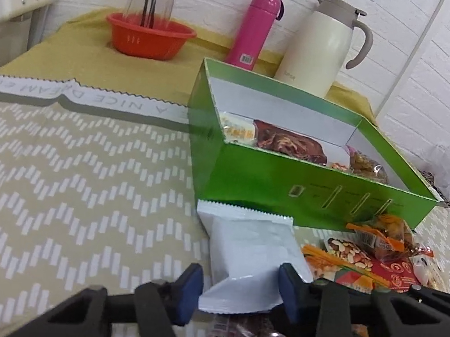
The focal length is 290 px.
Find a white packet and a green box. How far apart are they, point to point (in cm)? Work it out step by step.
White packet: at (251, 243), depth ~ 17.5 cm
Green box: at (233, 173), depth ~ 21.0 cm
Difference in the image plane ~ 4.7 cm
Depth difference = 21.0 - 17.5 = 3.5 cm
Distance = sqrt(difference in the image plane**2 + depth difference**2) = sqrt(4.7**2 + 3.5**2) = 5.9 cm
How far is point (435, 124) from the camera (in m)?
0.885
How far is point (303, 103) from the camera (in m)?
0.407
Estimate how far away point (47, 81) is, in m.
0.284
